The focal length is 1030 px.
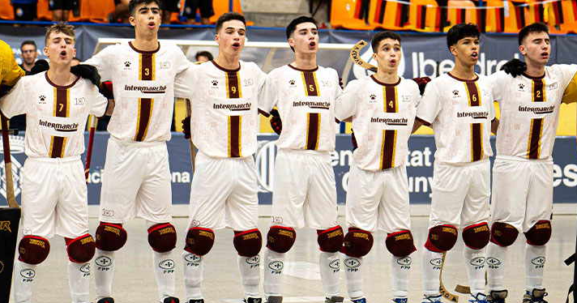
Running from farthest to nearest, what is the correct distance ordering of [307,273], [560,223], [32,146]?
[560,223] → [307,273] → [32,146]

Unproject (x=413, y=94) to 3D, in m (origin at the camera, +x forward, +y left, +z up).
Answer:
(7.65, -0.92, 0.42)

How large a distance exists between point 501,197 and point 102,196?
9.90ft

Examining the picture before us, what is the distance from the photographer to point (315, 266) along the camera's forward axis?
1129 centimetres

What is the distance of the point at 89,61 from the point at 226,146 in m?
1.12

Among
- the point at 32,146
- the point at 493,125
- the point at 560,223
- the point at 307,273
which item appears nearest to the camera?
the point at 32,146

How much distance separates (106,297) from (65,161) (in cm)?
100

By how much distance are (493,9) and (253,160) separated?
447 inches

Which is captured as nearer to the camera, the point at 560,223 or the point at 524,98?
the point at 524,98

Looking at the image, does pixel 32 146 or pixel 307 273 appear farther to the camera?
pixel 307 273

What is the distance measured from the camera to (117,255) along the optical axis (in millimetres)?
11757

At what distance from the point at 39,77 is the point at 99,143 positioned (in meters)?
8.23

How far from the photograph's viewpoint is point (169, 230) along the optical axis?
7174 mm

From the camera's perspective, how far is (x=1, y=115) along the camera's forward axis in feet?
23.1

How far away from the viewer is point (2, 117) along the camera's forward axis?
704 centimetres

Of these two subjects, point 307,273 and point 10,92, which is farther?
point 307,273

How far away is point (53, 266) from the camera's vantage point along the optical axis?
1087 cm

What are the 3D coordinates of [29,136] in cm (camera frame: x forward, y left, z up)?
(686, 174, 10)

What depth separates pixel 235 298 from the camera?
906 centimetres

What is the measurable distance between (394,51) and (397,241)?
1378mm

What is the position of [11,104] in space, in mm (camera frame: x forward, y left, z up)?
(6943, 1885, 324)

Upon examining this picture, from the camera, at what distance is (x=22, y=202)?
270 inches

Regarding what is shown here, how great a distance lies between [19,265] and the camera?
22.4 feet
